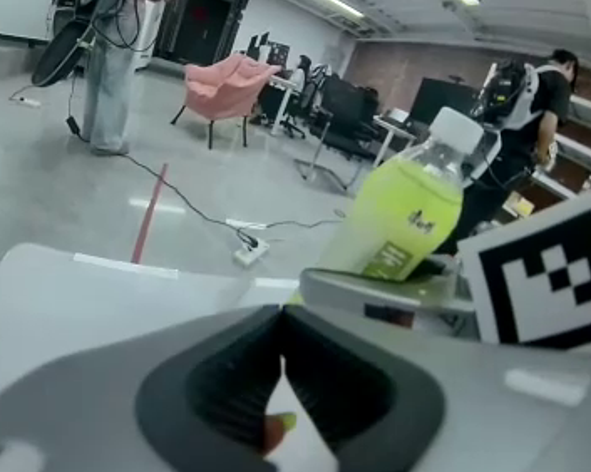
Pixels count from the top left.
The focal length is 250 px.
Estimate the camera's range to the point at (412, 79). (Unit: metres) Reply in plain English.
The point at (412, 79) has a depth from the camera of 3.888 m.
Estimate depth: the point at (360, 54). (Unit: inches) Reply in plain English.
Looking through the camera, the point at (360, 54) is about 198.5 in away.
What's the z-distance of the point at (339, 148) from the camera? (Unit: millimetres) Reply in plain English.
Relative to the camera, the point at (339, 148) sits at a depth of 1999 mm.
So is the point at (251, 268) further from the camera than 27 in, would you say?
Yes
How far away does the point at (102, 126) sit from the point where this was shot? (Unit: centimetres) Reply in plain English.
The estimated depth of the point at (102, 126) from the camera is 115.2 cm.
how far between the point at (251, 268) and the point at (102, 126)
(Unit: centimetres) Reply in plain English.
The Euclidean distance from the point at (251, 268) to the point at (102, 126) measures 121.9 cm.
